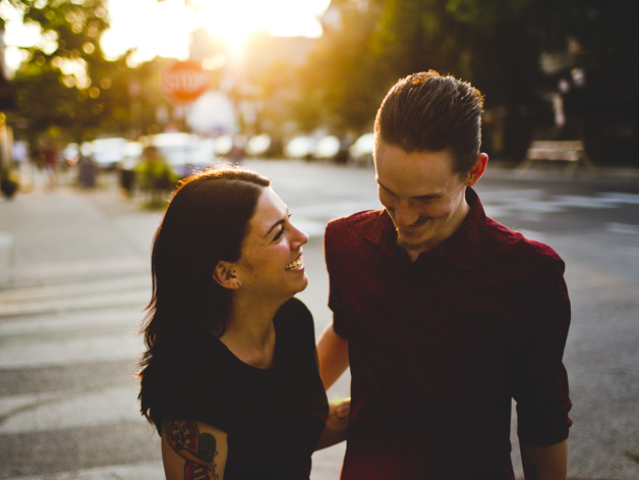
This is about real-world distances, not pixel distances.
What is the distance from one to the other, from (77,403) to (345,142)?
40.4 meters

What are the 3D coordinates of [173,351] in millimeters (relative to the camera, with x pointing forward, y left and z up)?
(1787, 385, -292)

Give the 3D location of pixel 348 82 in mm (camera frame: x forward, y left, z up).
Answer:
(46591, -1944, 10638)

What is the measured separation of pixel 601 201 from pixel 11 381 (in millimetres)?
14783

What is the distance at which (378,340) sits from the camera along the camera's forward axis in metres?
1.77

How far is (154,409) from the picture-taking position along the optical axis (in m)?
1.72

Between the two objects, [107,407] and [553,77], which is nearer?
[107,407]

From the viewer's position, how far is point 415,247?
1.74 meters

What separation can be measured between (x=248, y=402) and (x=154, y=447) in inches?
105

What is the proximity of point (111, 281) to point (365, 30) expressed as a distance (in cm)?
3732

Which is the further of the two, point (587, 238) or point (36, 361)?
point (587, 238)

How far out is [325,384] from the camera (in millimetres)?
2241

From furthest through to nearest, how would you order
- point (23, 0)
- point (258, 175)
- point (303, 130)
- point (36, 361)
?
point (303, 130)
point (23, 0)
point (36, 361)
point (258, 175)

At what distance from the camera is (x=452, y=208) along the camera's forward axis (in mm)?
1698

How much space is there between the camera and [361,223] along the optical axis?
1957 mm

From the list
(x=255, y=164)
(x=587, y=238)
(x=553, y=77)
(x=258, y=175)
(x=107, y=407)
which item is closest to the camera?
(x=258, y=175)

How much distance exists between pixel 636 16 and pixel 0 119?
27.3 metres

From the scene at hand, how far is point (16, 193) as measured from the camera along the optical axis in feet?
88.0

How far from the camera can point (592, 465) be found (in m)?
3.81

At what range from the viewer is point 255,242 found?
1898 mm

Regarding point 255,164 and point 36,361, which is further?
point 255,164

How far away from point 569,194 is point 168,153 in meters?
16.2

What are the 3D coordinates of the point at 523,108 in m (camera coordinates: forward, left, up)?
(34.03, -10.00, 6.43)
